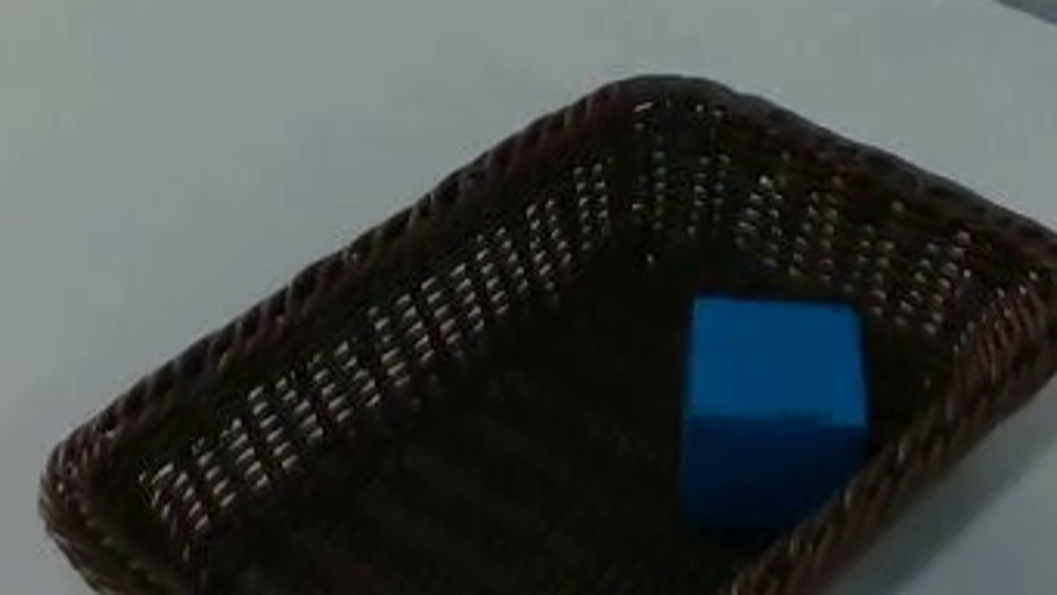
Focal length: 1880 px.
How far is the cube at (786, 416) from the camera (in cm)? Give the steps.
True size ≈ 5.3 cm
Endpoints: (682, 412), (870, 420)
Size in the image = √((870 − 682)² + (420 − 412)²) = 188 px
Depth = focal length × true size ÷ size in the image = 1880 × 5.3 ÷ 188 = 53.0 cm
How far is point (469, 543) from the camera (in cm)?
58.3
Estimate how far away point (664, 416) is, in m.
0.622
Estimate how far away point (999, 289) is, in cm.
60.1
